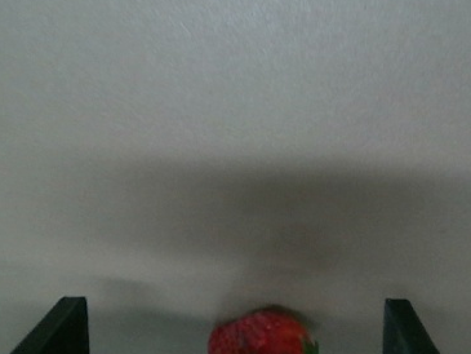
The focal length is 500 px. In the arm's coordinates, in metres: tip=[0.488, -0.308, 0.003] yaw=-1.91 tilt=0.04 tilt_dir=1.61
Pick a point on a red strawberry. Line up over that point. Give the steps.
Red strawberry: at (262, 353)
Going straight down, the gripper lands at: (239, 298)
Error right in the image: about 0.008 m
Error up in the image: about -0.009 m
Image right, in the arm's axes = (cos(yaw), sin(yaw)) = (cos(-1.91), sin(-1.91)) = (-0.333, -0.943)
Image up, in the arm's axes = (-sin(yaw), cos(yaw)) = (0.943, -0.333)
Move = error right * image right + error up * image up = 0.008 * (-0.333, -0.943) + (-0.009) * (0.943, -0.333) = (-0.011, -0.005) m
Target = tip + move = (0.488, -0.308) + (-0.011, -0.005) = (0.477, -0.313) m
Length of the move = sqrt((-0.011)^2 + (-0.005)^2) = 0.012 m
Lined up already (within 0.02 m)? 0.012 < 0.02, so yes
